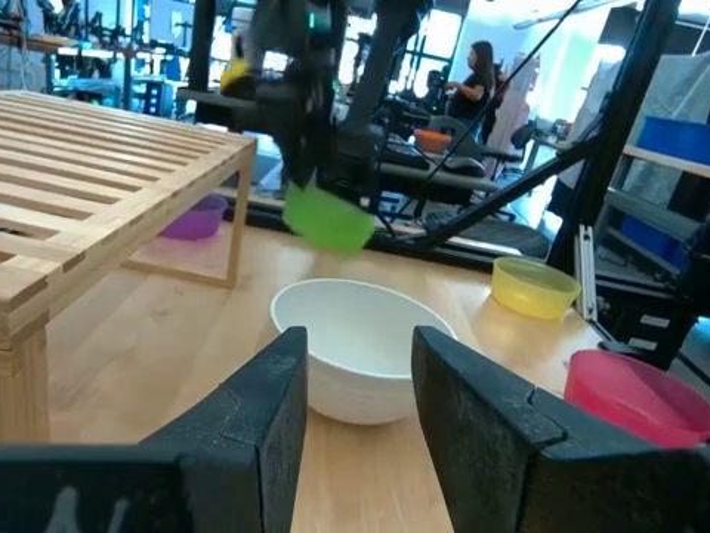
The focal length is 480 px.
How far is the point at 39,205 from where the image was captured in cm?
20.2

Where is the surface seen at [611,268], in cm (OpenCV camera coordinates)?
(48.2, 0.4, 93.7)

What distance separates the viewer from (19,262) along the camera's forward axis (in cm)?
15.4

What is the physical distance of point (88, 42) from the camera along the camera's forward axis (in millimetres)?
3635

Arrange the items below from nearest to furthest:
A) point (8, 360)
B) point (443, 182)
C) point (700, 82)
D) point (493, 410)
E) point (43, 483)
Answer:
point (43, 483) → point (493, 410) → point (8, 360) → point (443, 182) → point (700, 82)

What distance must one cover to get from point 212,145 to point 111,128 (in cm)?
8.4

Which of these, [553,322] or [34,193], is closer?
[34,193]

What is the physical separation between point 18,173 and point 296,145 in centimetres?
31.7

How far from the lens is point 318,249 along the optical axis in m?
0.709

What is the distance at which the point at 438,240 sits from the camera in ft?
2.541

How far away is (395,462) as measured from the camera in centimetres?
33.7

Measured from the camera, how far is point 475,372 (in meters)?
0.082

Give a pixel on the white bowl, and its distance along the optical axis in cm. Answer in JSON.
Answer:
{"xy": [352, 344], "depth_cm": 41.8}

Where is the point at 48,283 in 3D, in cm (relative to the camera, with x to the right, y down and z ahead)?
(-10.3, 0.6, 15.3)

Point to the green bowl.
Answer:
(327, 219)

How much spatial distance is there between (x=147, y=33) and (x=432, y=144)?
3.360 meters

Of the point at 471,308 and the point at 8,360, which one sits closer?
the point at 8,360

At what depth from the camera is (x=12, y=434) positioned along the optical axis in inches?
5.95

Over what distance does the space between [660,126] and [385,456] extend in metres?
2.739
